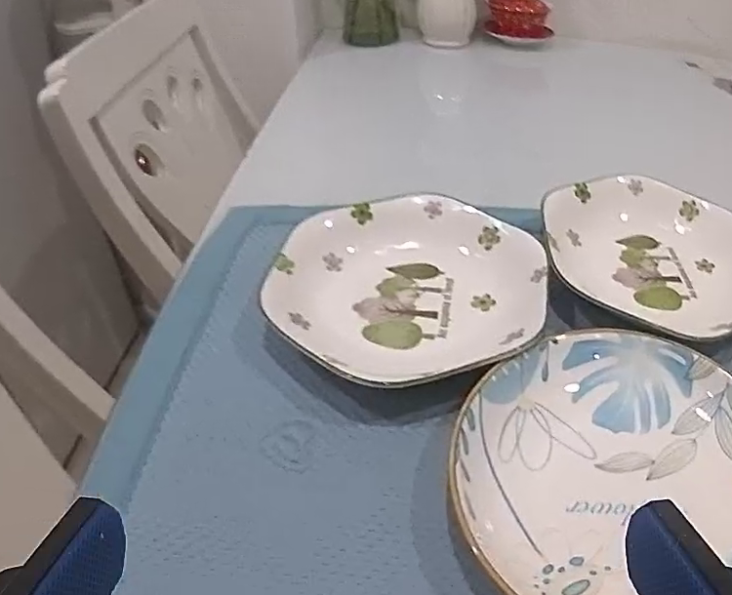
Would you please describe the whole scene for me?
Three decorated dishes sit on a blue mat on a glossy white table: two wavy-edged ones with tree and flower prints, and a round one with blue and grey leaves. White chairs stand along the left side, and a green glass vessel, a white vase-like object and a red item on a saucer are at the far end of the table. Dark blue gripper tips show in the two bottom corners.

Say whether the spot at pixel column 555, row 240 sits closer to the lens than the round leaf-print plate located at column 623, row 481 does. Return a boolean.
false

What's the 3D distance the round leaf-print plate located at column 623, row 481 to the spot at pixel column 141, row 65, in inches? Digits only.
22

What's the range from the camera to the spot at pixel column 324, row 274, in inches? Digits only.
16

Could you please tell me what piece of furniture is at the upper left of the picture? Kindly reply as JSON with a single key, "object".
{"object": "chair"}

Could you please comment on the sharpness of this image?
Slightly soft and grainy, but clear enough.

